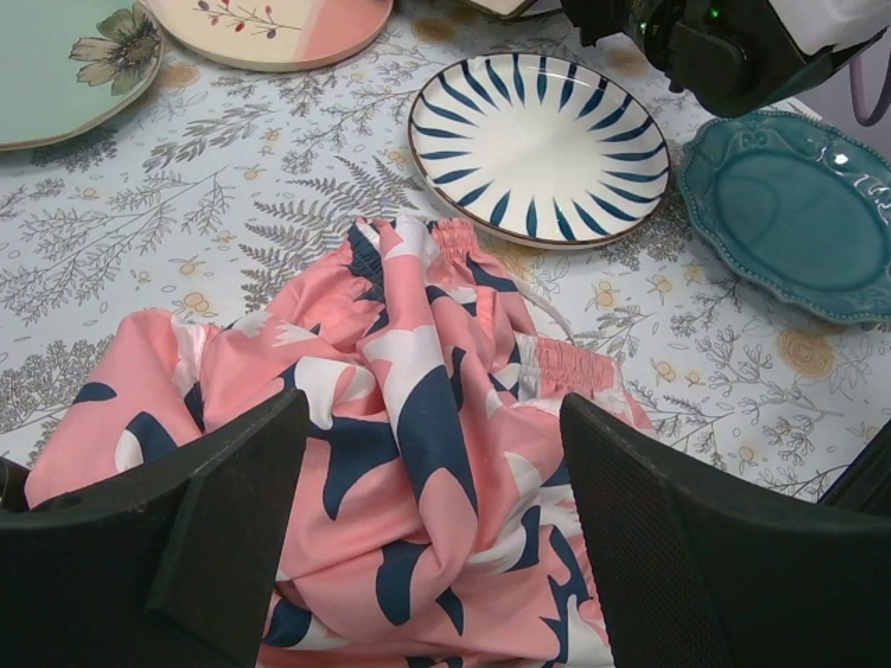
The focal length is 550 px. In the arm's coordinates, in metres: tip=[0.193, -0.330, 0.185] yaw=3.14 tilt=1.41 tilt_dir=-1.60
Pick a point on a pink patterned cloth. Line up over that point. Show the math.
Pink patterned cloth: pixel (435, 553)
Spot straight below the gripper: (407, 469)
Gap right in the picture ≈ 0.009 m
Gap up in the picture ≈ -0.029 m
Picture right, in the arm's axes = (cos(yaw), sin(yaw)) = (cos(3.14), sin(3.14)) = (-1.000, 0.002)
Picture up, in the arm's axes = (-sin(yaw), cos(yaw)) = (-0.002, -1.000)
Move = gap right × picture right + gap up × picture up = 0.009 × (-1.000, 0.002) + (-0.029) × (-0.002, -1.000) = (-0.009, 0.029) m
New position = tip + move = (0.193, -0.330) + (-0.009, 0.029) = (0.184, -0.301) m
Distance to move = √((-0.009)² + 0.029²) = 0.030 m
Already lined up (within 0.02 m)? 0.030 ≥ 0.02, so no
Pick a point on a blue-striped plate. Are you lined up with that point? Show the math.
Blue-striped plate: pixel (531, 142)
Spot straight below the gripper: (407, 469)
Gap right in the picture ≈ 0.097 m
Gap up in the picture ≈ 0.290 m
Picture right, in the arm's axes = (cos(yaw), sin(yaw)) = (cos(3.14), sin(3.14)) = (-1.000, 0.002)
Picture up, in the arm's axes = (-sin(yaw), cos(yaw)) = (-0.002, -1.000)
Move = gap right × picture right + gap up × picture up = 0.097 × (-1.000, 0.002) + 0.290 × (-0.002, -1.000) = (-0.098, -0.290) m
New position = tip + move = (0.193, -0.330) + (-0.098, -0.290) = (0.095, -0.620) m
Distance to move = √((-0.098)² + (-0.290)²) = 0.306 m
Lined up (within 0.02 m)? 0.306 ≥ 0.02, so no
